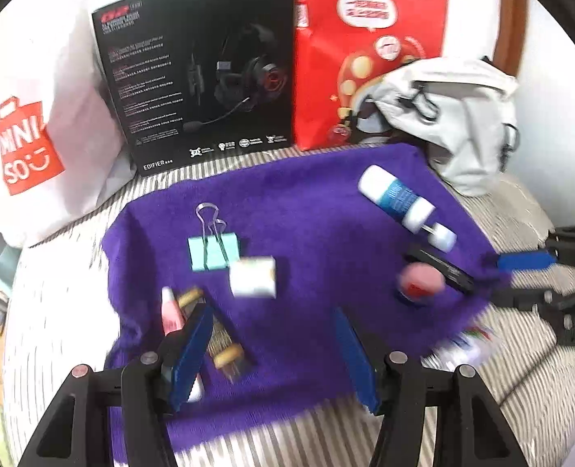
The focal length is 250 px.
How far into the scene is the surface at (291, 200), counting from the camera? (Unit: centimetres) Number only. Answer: 25.8
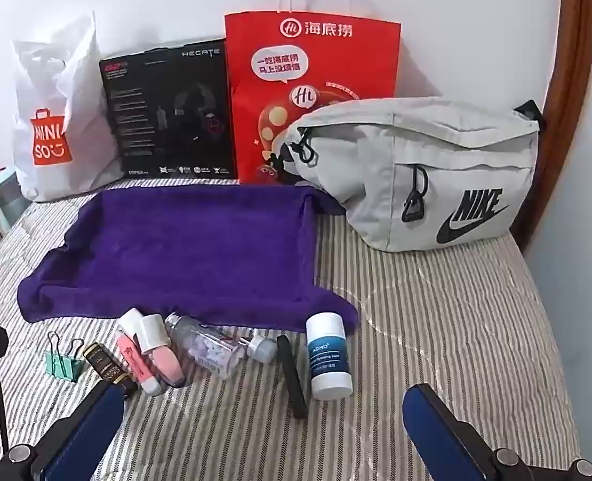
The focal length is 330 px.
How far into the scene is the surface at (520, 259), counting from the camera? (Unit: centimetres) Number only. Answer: 43.1
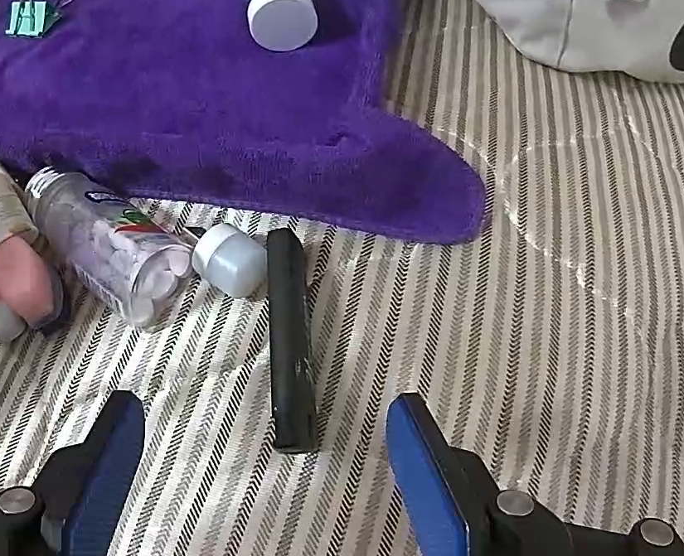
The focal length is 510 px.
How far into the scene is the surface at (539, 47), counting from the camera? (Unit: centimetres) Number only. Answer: 25.0
